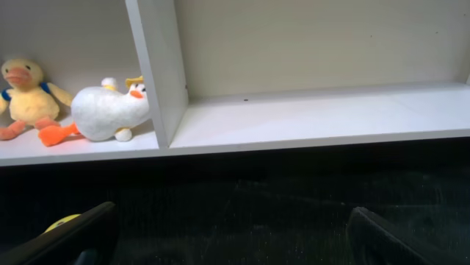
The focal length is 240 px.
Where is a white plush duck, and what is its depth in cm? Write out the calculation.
Location: (108, 111)
Edges: (91, 87), (95, 141)
Size in the image = √((95 - 91)² + (141 - 87)²) = 54 px
True size ≈ 7.3 cm
Distance = focal length · true size / size in the image = 240 · 7.3 / 54 = 32.4 cm
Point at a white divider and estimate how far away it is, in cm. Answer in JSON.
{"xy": [152, 14], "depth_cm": 28.7}
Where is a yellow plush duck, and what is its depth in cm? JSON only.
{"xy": [28, 98], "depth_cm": 37.9}
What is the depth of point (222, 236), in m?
0.287
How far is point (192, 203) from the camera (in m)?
0.341
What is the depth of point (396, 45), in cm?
45.7
